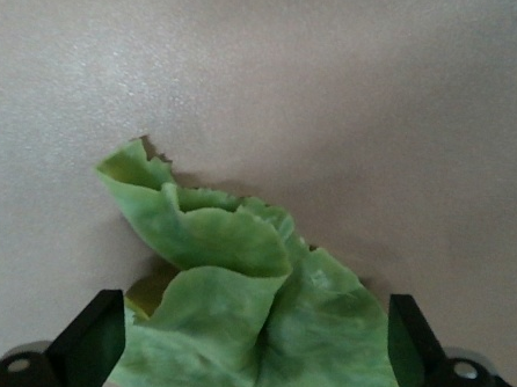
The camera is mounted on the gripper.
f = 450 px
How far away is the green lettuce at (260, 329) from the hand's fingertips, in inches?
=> Approx. 0.5 inches
